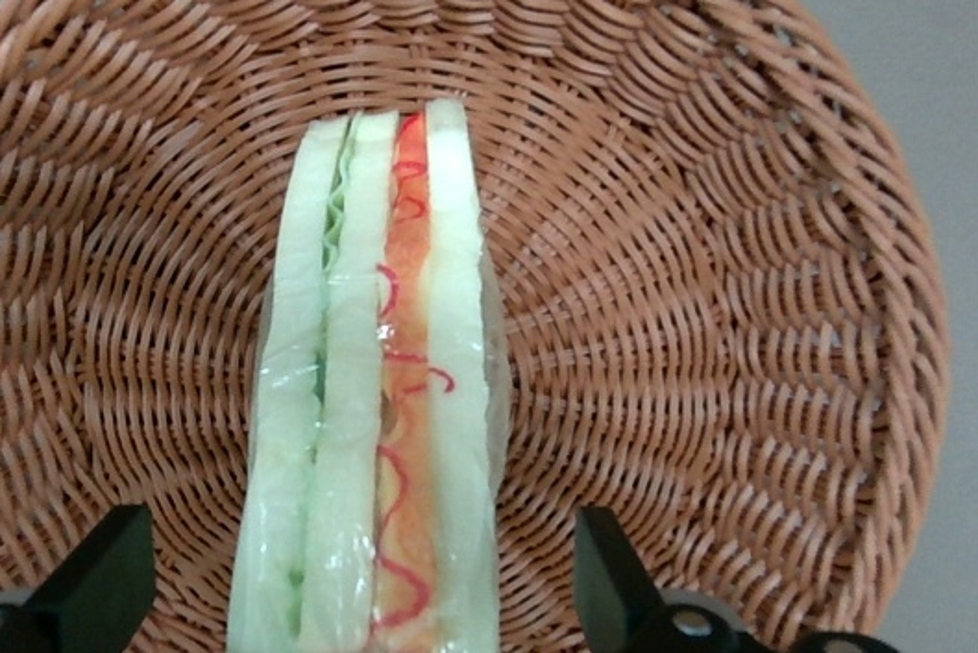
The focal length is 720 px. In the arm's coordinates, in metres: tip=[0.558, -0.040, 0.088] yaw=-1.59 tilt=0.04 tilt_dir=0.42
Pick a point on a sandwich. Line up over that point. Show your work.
Sandwich: at (379, 391)
Going straight down, the gripper lands at: (369, 518)
Offset right in the picture ~ 0.003 m
Offset up in the picture ~ 0.033 m
Picture right, in the arm's axes = (cos(yaw), sin(yaw)) = (cos(-1.59), sin(-1.59)) = (-0.019, -1.000)
Picture up, in the arm's axes = (-sin(yaw), cos(yaw)) = (1.000, -0.019)
Move = offset right * picture right + offset up * picture up = 0.003 * (-0.019, -1.000) + 0.033 * (1.000, -0.019) = (0.033, -0.004) m
Target = tip + move = (0.558, -0.040) + (0.033, -0.004) = (0.591, -0.044) m
Length of the move = sqrt(0.033**2 + (-0.004)**2) = 0.033 m
Lined up before moving (within 0.02 m)? 0.033 >= 0.02, so no
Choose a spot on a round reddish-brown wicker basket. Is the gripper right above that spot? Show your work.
Round reddish-brown wicker basket: at (714, 204)
Going straight down, the gripper lands at: (369, 518)
Offset right in the picture ~ 0.103 m
Offset up in the picture ~ 0.069 m
Picture right, in the arm's axes = (cos(yaw), sin(yaw)) = (cos(-1.59), sin(-1.59)) = (-0.019, -1.000)
Picture up, in the arm's axes = (-sin(yaw), cos(yaw)) = (1.000, -0.019)
Move = offset right * picture right + offset up * picture up = 0.103 * (-0.019, -1.000) + 0.069 * (1.000, -0.019) = (0.067, -0.104) m
Target = tip + move = (0.558, -0.040) + (0.067, -0.104) = (0.625, -0.144) m
Length of the move = sqrt(0.067**2 + (-0.104)**2) = 0.124 m
Lined up (within 0.02 m)? 0.124 >= 0.02, so no
